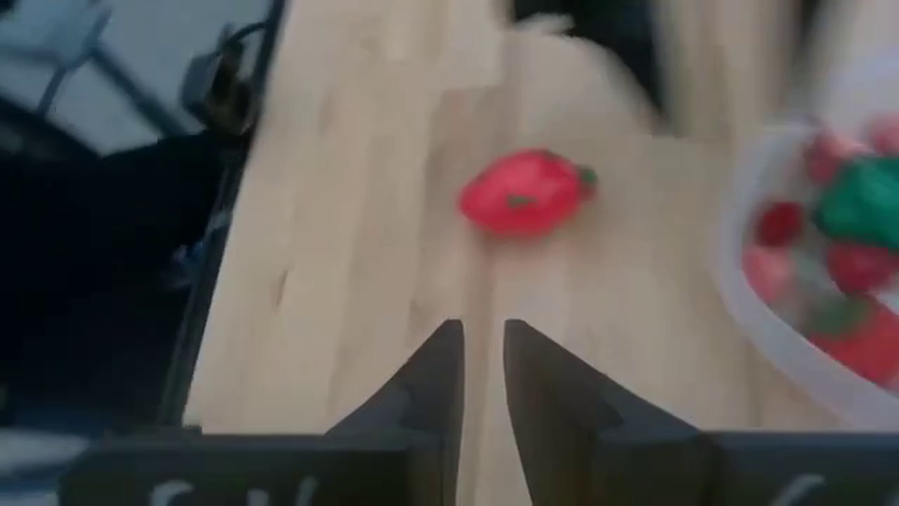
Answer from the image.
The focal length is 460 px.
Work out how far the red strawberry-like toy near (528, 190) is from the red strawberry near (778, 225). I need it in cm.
12.5 centimetres
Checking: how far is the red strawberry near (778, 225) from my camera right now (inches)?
8.9 inches
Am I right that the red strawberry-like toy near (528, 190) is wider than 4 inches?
nope
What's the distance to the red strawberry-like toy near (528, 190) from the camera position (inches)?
9.9 inches
